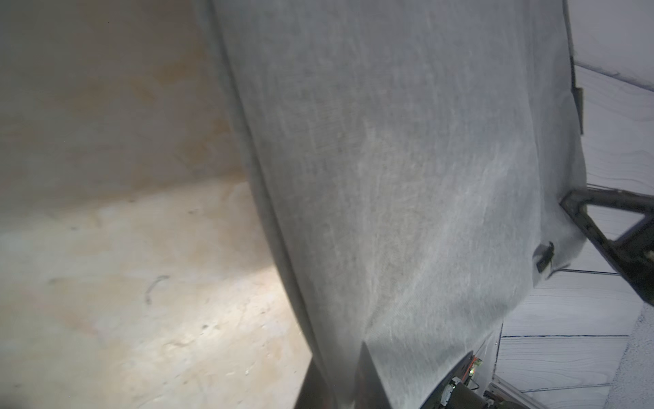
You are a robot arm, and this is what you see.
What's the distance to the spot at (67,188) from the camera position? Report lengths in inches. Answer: approx. 3.8 inches
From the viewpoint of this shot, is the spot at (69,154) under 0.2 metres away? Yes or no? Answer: yes
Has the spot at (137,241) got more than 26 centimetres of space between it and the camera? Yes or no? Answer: no
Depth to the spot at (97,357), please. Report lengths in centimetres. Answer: approx. 11.4 centimetres
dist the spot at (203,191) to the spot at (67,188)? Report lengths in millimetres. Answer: approx. 51 millimetres
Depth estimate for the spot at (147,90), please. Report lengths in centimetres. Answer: approx. 10.5 centimetres
